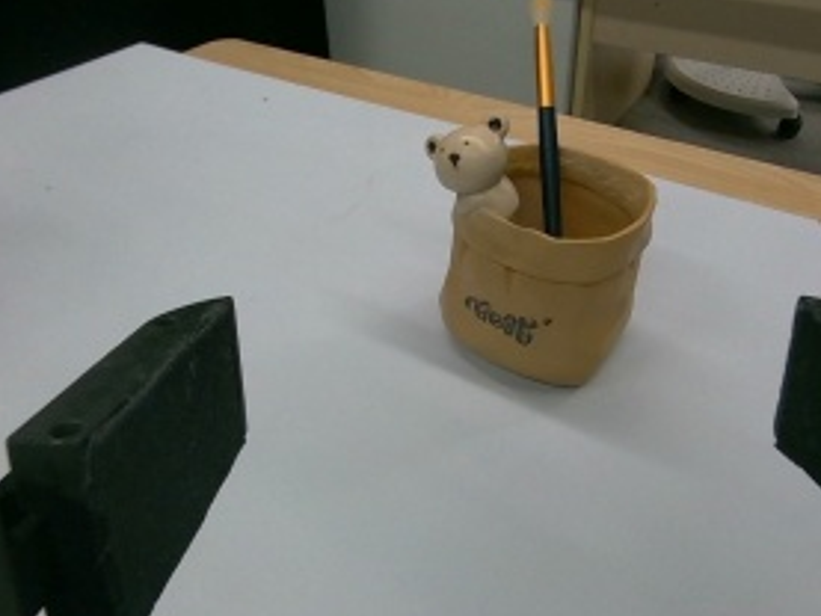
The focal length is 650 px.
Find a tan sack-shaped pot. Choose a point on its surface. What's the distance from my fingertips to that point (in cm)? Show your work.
Where the fingertips would meet: pixel (503, 324), depth ≈ 11.2 cm
Tan sack-shaped pot: pixel (537, 291), depth ≈ 24.1 cm
Ahead = object depth − fingertip depth = 24.1 − 11.2 = 12.9 cm
Right of the fingertips ≈ 2.3 cm
Down from the fingertips ≈ -0.5 cm
Straight-line distance = √(ahead² + right² + down²) = √(12.9² + 2.3² + (-0.5)²) = 13.1 cm
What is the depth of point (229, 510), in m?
0.229
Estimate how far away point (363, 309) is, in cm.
31.3
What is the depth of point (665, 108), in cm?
191.0
